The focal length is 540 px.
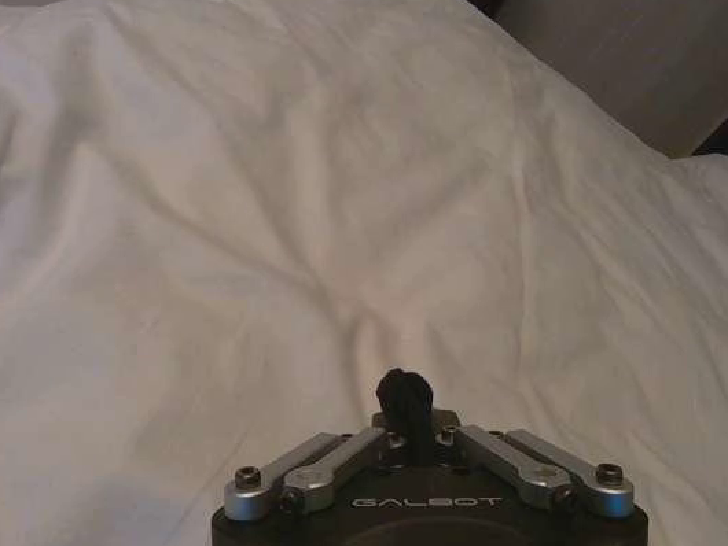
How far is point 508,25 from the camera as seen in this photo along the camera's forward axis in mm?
3012

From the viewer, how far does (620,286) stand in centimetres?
49.2

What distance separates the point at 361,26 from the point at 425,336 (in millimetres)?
521

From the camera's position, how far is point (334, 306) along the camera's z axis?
283 mm

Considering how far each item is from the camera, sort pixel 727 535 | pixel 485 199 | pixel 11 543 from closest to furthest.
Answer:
pixel 11 543 < pixel 727 535 < pixel 485 199

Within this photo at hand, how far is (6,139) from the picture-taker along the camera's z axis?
24.9cm

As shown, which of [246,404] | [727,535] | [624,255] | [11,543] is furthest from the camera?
[624,255]

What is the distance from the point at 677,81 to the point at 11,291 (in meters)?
3.57

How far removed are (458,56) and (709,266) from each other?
45.9 centimetres

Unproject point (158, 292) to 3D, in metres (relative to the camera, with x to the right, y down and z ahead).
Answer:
(-0.088, 0.009, 0.234)

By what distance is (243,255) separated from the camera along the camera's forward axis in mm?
278

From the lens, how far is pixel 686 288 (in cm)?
59.2

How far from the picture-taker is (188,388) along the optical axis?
8.01 inches

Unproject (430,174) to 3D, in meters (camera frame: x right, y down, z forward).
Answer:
(0.056, -0.081, 0.451)

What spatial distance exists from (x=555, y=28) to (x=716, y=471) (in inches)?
123.04

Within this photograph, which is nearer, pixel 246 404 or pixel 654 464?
pixel 246 404

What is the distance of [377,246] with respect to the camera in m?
0.34

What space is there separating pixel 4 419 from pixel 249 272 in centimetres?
12.2

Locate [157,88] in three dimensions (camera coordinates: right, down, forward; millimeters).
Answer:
(-125, -112, 336)

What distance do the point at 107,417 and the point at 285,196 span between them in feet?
0.59

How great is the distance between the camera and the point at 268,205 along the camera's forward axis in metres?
0.32

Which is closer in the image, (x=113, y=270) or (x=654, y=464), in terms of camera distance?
(x=113, y=270)

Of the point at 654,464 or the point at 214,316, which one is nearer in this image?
the point at 214,316
